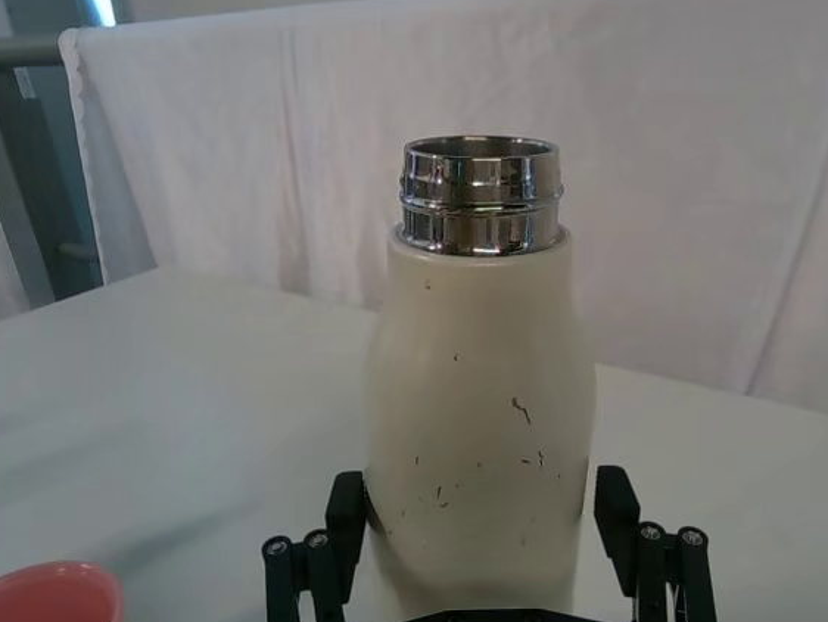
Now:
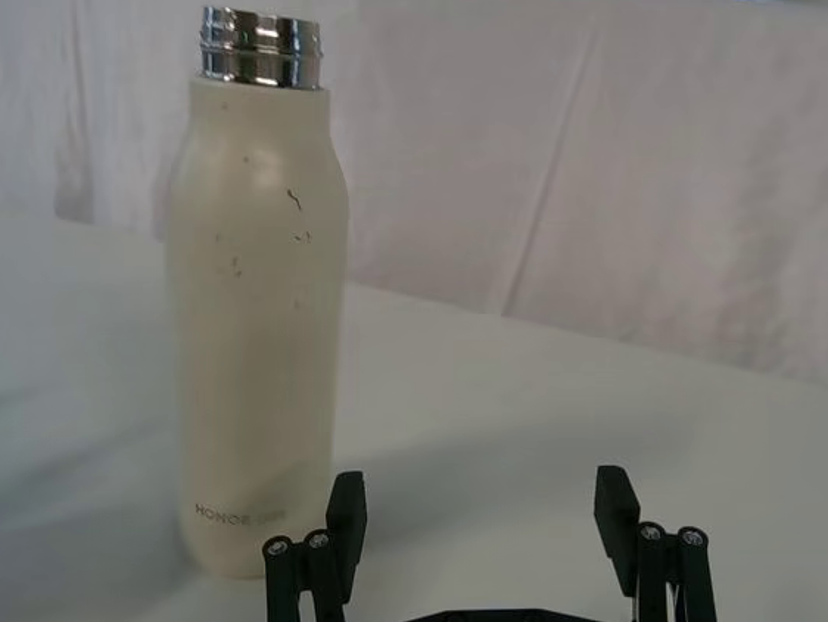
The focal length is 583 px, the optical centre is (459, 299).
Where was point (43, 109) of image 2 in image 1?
[267, 185]
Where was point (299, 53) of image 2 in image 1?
[533, 202]
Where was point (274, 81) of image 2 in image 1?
[497, 249]
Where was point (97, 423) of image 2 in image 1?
hidden
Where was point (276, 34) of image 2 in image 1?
[499, 183]
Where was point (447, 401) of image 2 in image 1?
hidden
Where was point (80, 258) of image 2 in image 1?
[294, 333]
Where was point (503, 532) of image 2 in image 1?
out of view
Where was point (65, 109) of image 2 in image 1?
[284, 183]
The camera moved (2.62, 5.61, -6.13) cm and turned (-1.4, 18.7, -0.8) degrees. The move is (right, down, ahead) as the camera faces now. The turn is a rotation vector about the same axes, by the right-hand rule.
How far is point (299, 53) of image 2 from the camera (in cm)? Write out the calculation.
In image 1: (533, 202)
Lens distortion: small
Without the rotation = (533, 202) rotated by (1.4, -18.7, 0.8) degrees = (342, 186)
Parallax in y = 186 − 53 = 133 px
Pixels from centre = 186 − 299 = -113 px
Depth = (focal length × move down − pixels from centre × move ahead) ÷ parallax = (583 × 5.61 − (-113) × (-6.13)) ÷ 133 = (3270.63 − 692.69) ÷ 133 = 2577.94 ÷ 133 = 19.4 cm
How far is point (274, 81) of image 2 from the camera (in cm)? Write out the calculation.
In image 1: (497, 249)
Lens distortion: small
Without the rotation = (497, 249) rotated by (1.4, -18.7, 0.8) degrees = (304, 232)
Parallax in y = 232 − 81 = 151 px
Pixels from centre = 232 − 299 = -67 px
Depth = (focal length × move down − pixels from centre × move ahead) ÷ parallax = (583 × 5.61 − (-67) × (-6.13)) ÷ 151 = (3270.63 − 410.71) ÷ 151 = 2859.92 ÷ 151 = 18.9 cm
